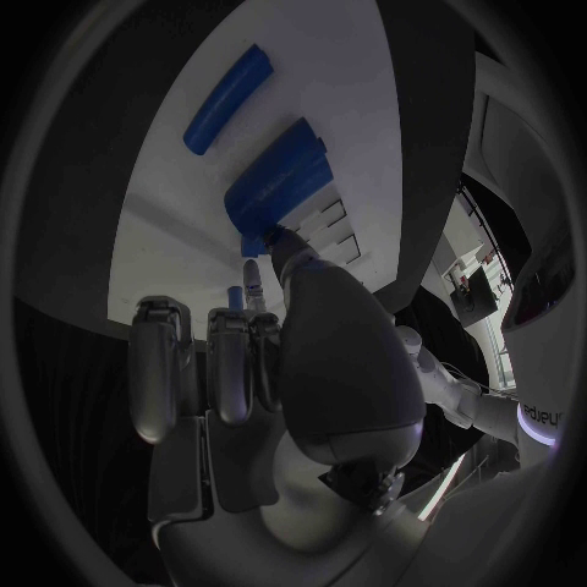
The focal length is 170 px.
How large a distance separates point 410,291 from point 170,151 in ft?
1.932

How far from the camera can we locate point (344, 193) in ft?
0.410

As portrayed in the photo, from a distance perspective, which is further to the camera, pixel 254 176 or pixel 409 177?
pixel 409 177

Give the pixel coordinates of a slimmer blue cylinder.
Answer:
(225, 99)

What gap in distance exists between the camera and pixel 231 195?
0.088 metres

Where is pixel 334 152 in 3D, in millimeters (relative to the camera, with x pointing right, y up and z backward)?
(31, 79, -96)

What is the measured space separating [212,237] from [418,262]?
37.4cm

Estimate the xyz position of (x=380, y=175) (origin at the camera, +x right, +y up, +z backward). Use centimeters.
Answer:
(8.0, 8.2, -11.6)

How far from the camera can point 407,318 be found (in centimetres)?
110.1

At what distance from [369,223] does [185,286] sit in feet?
0.657

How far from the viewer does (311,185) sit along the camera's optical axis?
8.3 centimetres

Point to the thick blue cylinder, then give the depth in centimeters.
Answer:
[278,184], 8.0 centimeters

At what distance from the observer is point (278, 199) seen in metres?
0.086

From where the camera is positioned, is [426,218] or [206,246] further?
[426,218]

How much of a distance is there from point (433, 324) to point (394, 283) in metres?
1.184

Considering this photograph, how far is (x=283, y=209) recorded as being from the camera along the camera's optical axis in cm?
9.1

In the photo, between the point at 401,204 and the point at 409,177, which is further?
the point at 401,204

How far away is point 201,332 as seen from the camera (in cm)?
27.6

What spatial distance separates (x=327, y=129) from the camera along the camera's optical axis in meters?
0.083
